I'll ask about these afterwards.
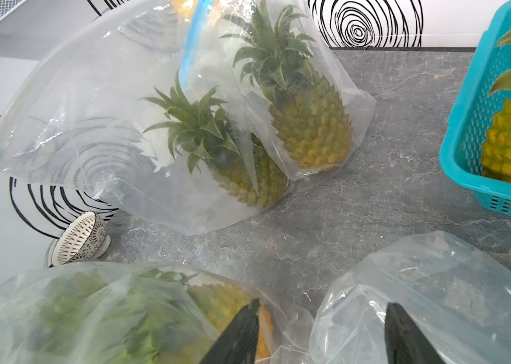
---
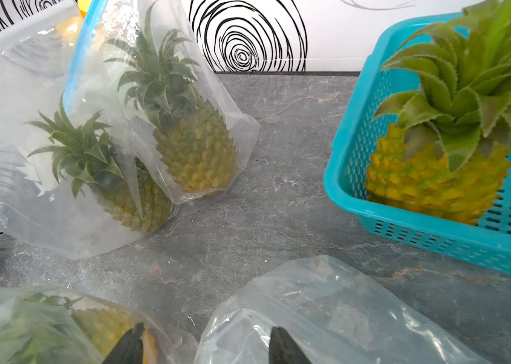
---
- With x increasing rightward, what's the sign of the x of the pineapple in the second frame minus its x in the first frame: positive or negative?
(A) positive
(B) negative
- B
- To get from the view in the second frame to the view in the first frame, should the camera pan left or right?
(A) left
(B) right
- A
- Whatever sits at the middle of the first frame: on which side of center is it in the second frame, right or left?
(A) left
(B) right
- A
